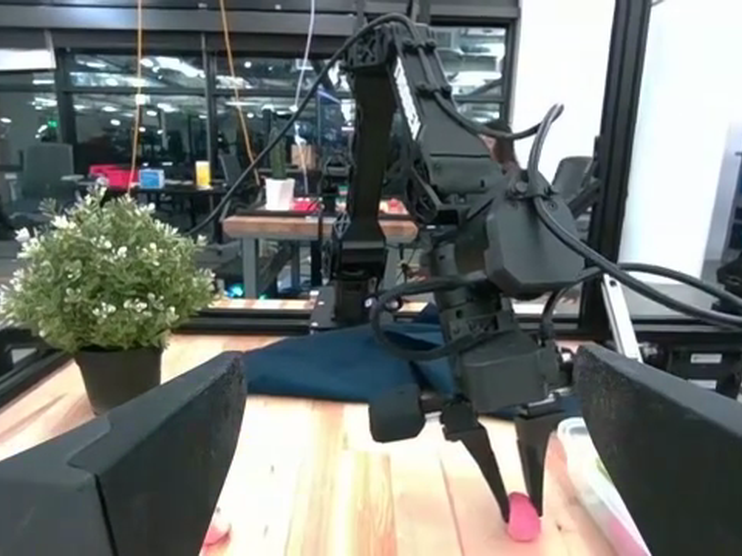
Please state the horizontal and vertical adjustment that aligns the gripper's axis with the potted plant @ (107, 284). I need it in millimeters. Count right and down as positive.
-234, 95
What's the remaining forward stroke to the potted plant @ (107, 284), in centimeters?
31.1
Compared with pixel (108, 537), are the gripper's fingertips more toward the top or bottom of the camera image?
top
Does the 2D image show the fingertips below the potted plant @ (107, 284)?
yes
